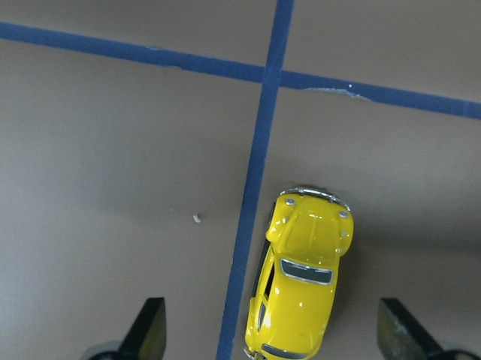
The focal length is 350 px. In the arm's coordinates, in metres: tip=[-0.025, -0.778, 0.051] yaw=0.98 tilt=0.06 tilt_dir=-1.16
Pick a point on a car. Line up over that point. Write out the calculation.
Car: at (311, 223)
Spot straight below the gripper: (267, 282)
Gap right in the image ≈ 0.022 m
Gap up in the image ≈ 0.033 m
Image right, in the arm's axes = (cos(yaw), sin(yaw)) = (cos(0.98), sin(0.98)) = (0.557, 0.830)
Image up, in the arm's axes = (-sin(yaw), cos(yaw)) = (-0.830, 0.557)
Move = gap right · image right + gap up · image up = 0.022 · (0.557, 0.830) + 0.033 · (-0.830, 0.557) = (-0.015, 0.037) m
New position = tip + move = (-0.025, -0.778) + (-0.015, 0.037) = (-0.040, -0.741) m
Distance to move = √((-0.015)² + 0.037²) = 0.040 m
Lined up before the move (within 0.02 m)? 0.040 ≥ 0.02, so no
